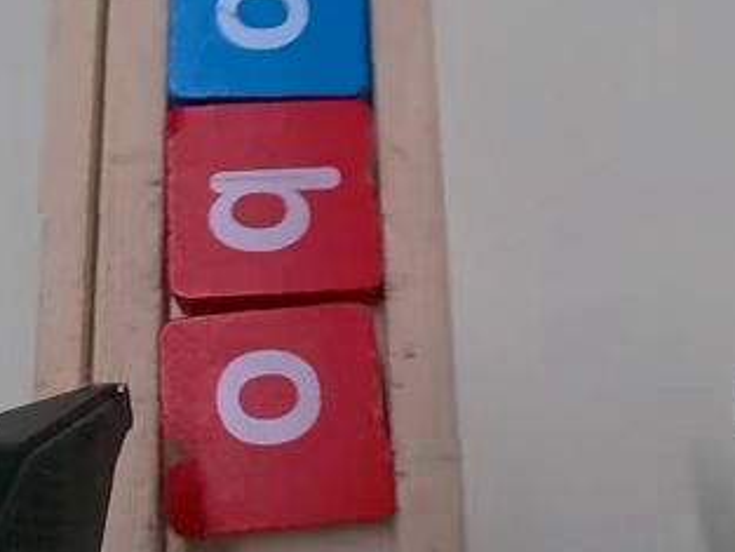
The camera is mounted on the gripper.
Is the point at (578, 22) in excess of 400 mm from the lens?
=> No.
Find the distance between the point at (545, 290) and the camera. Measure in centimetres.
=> About 14.6 cm.
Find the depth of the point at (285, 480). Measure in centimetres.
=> About 12.3 cm.
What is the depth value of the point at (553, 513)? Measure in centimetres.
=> About 13.4 cm.
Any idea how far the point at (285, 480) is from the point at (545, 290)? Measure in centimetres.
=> About 5.2 cm.
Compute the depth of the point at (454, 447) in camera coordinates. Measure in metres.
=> About 0.134 m.
